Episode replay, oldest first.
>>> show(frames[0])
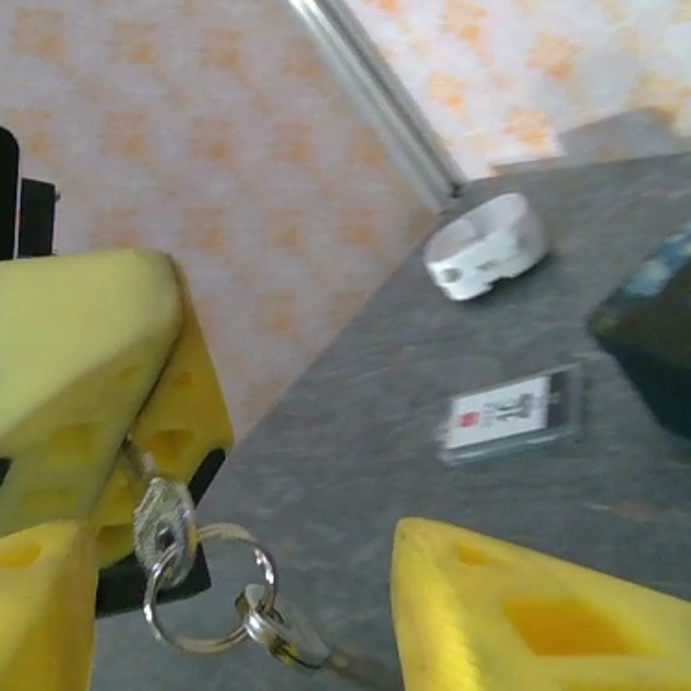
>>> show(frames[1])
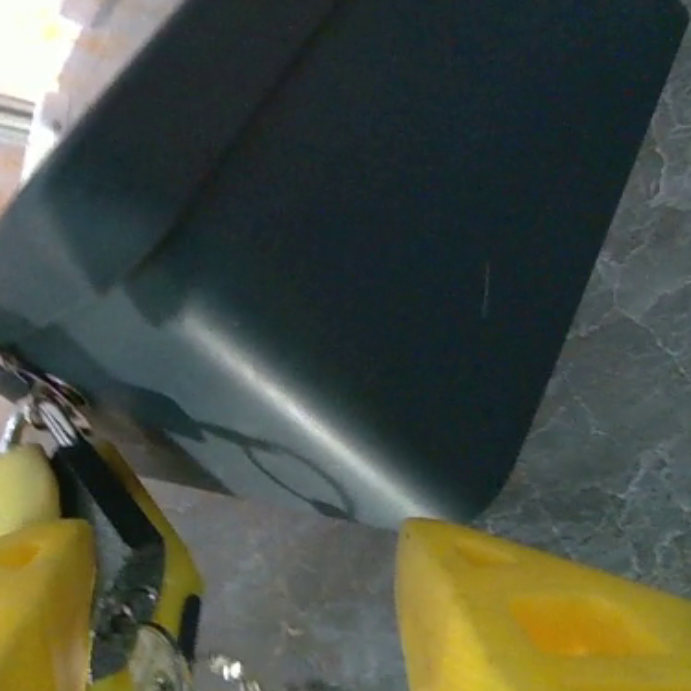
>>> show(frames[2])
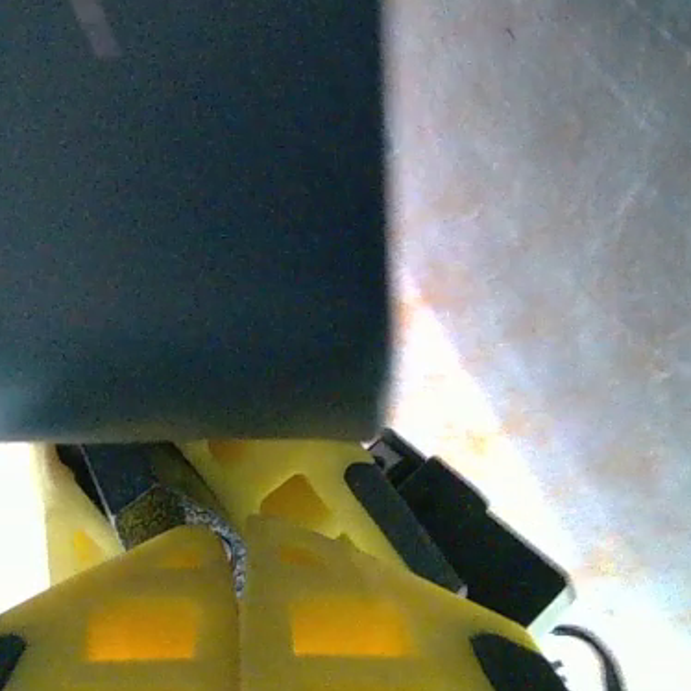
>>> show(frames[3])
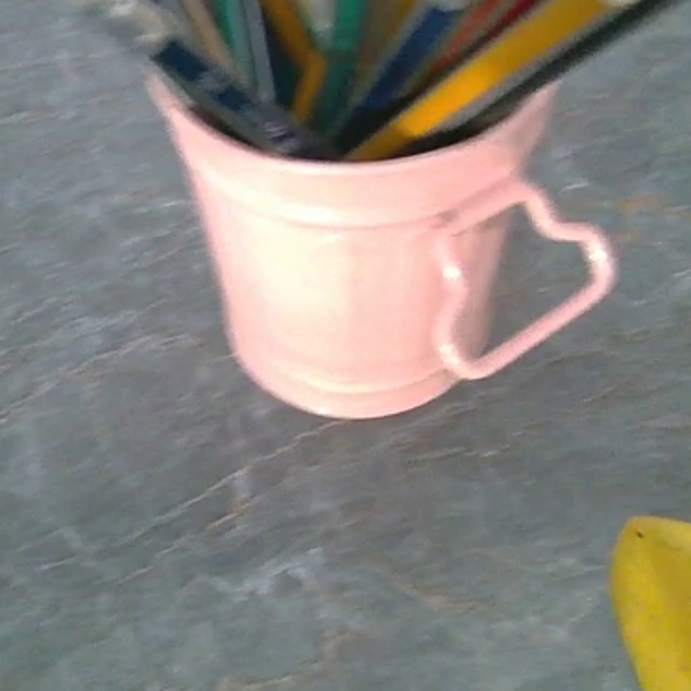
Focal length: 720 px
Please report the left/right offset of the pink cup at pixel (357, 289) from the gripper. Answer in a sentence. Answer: To be in line with the pink cup at pixel (357, 289), the fingertips should slide 27mm to the right.
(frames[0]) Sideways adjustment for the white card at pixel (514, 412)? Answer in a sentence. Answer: The lateral offset of the white card at pixel (514, 412) from the gripper fingertips is 171mm to the right.
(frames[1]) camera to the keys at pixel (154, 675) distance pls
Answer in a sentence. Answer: The range from the camera to the keys at pixel (154, 675) is 135mm.
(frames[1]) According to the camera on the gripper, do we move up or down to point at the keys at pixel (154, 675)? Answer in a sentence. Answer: To be aimed dead at the keys at pixel (154, 675), I should move in my camera view down.
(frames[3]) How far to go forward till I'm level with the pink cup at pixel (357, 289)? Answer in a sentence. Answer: The remaining forward travel before the fingers are even with the pink cup at pixel (357, 289) is 87mm.
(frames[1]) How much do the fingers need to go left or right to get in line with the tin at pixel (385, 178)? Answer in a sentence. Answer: The left/right gap between the gripper fingers and the tin at pixel (385, 178) measures 19mm to the right.
